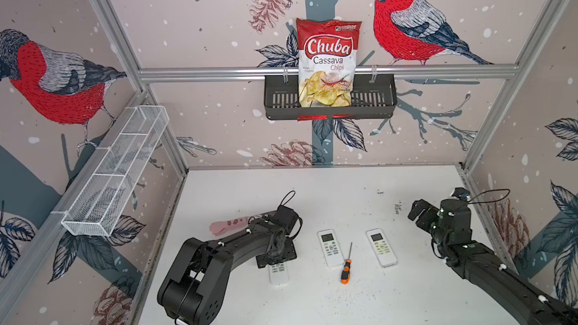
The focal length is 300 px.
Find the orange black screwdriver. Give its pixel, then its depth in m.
(345, 274), 0.916 m
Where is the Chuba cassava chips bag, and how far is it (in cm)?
(327, 50), 84.1 cm
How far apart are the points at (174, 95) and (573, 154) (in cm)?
118.9
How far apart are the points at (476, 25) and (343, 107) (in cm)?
44.1
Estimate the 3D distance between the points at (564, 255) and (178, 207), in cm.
122.6
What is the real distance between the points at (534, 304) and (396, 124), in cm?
80.3
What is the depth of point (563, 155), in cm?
78.9
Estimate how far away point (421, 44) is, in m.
0.916
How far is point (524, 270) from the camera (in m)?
0.976
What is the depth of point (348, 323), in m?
0.842
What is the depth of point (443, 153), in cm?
122.6
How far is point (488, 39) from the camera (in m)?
0.901
